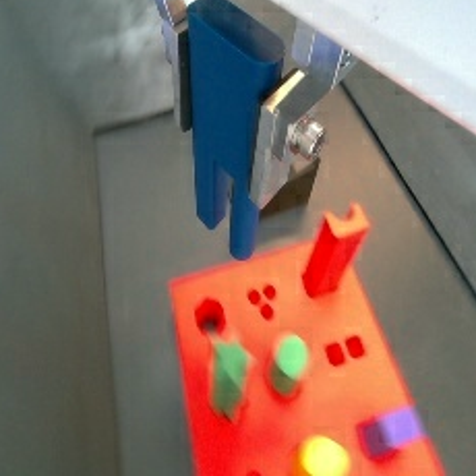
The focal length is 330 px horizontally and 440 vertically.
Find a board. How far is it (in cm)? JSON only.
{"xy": [394, 371], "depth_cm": 35.3}
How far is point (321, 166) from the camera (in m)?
0.558
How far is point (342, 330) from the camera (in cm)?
37.6
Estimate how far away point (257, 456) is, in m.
0.319
